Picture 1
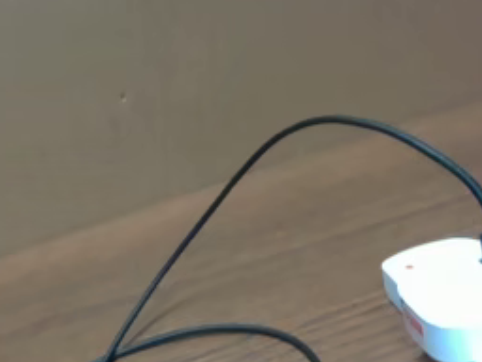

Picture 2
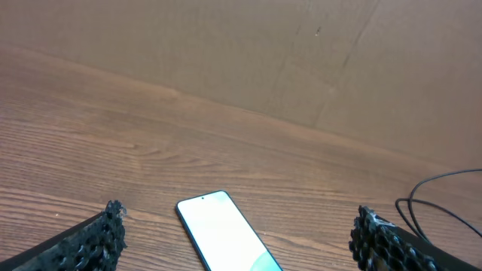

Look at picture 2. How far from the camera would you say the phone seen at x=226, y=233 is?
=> 0.288 m
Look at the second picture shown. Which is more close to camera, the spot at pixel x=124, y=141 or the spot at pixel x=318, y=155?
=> The spot at pixel x=124, y=141
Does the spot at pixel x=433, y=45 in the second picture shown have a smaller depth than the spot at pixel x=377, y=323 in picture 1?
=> No
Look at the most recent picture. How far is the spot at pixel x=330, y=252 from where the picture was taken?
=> 0.322 m
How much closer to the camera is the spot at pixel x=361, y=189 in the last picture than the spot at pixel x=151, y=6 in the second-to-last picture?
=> 0.089 m
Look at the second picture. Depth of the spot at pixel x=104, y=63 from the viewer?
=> 0.561 m
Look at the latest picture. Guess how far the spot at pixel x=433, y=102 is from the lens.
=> 0.664 m
